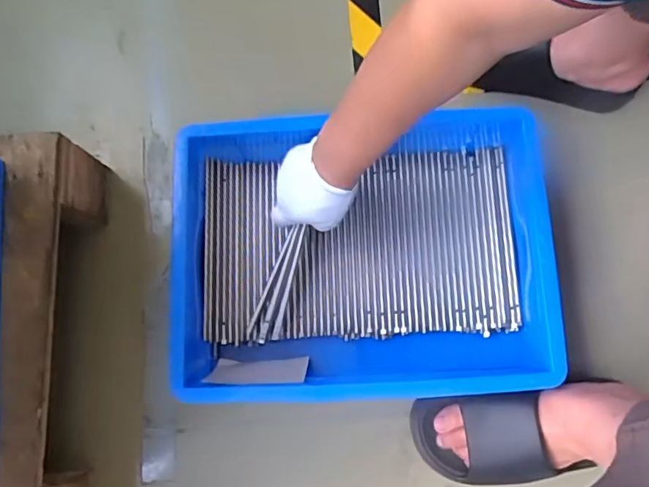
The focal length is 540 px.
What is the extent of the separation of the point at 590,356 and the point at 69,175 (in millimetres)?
695

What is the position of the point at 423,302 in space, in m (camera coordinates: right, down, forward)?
(0.120, 0.072, 0.646)

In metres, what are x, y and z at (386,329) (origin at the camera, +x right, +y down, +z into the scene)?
(0.074, 0.103, 0.641)

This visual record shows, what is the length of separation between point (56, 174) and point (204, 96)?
78.2cm

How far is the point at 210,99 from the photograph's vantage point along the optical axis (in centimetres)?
136.9

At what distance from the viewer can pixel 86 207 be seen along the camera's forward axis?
674 millimetres

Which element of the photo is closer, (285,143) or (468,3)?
(468,3)

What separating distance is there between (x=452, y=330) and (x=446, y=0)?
0.395m

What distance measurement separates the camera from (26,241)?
23.82 inches

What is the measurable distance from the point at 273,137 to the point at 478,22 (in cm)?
33.8

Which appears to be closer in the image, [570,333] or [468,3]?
[468,3]

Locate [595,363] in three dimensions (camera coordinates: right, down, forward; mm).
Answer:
(359, 159, 694)

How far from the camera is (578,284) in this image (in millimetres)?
740

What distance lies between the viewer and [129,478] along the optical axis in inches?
25.98

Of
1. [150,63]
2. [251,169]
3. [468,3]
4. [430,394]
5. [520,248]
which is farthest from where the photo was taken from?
[150,63]

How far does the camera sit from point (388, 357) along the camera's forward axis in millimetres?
641

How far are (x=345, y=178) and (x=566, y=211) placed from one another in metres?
0.396

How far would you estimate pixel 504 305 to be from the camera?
2.078 ft

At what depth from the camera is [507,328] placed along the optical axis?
24.75 inches

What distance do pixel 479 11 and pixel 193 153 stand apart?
1.322ft

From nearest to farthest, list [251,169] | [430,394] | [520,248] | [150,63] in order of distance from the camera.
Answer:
[430,394] → [520,248] → [251,169] → [150,63]

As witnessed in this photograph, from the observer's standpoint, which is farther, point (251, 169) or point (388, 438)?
point (251, 169)

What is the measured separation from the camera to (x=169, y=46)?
1292mm
